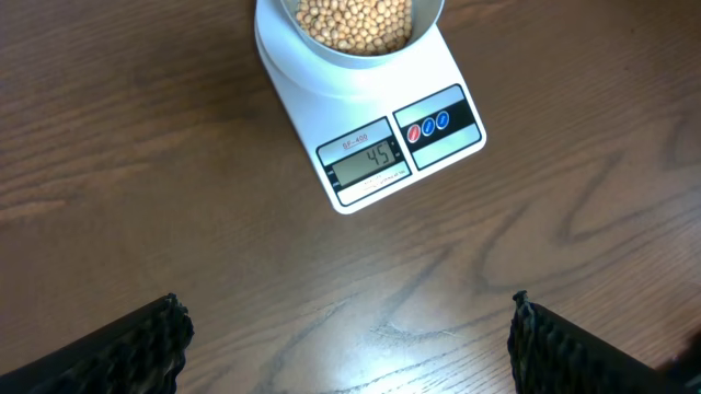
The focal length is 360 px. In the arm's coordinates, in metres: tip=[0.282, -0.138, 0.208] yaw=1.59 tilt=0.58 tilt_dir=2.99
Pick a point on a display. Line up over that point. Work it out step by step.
Display: pixel (370, 159)
Where the gripper would land: (324, 263)
Gap right in the image ≈ 0.037 m
Gap up in the image ≈ 0.089 m
Image right, in the arm's axes = (cos(yaw), sin(yaw)) = (cos(1.59), sin(1.59)) = (-0.019, 1.000)
Image up, in the arm's axes = (-sin(yaw), cos(yaw)) = (-1.000, -0.019)
Move = gap right * image right + gap up * image up = 0.037 * (-0.019, 1.000) + 0.089 * (-1.000, -0.019) = (-0.090, 0.035) m
Target = tip + move = (0.282, -0.138) + (-0.090, 0.035) = (0.192, -0.103) m
Length of the move = sqrt((-0.090)^2 + 0.035^2) = 0.097 m
Lined up before moving (within 0.02 m)? 0.097 >= 0.02, so no
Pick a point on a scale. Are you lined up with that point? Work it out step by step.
Scale: pixel (386, 118)
Where the gripper would land: (324, 263)
Gap right in the image ≈ 0.048 m
Gap up in the image ≈ 0.124 m
Image right, in the arm's axes = (cos(yaw), sin(yaw)) = (cos(1.59), sin(1.59)) = (-0.019, 1.000)
Image up, in the arm's axes = (-sin(yaw), cos(yaw)) = (-1.000, -0.019)
Move = gap right * image right + gap up * image up = 0.048 * (-0.019, 1.000) + 0.124 * (-1.000, -0.019) = (-0.125, 0.046) m
Target = tip + move = (0.282, -0.138) + (-0.125, 0.046) = (0.157, -0.092) m
Length of the move = sqrt((-0.125)^2 + 0.046^2) = 0.133 m
Lined up (within 0.02 m)? 0.133 >= 0.02, so no
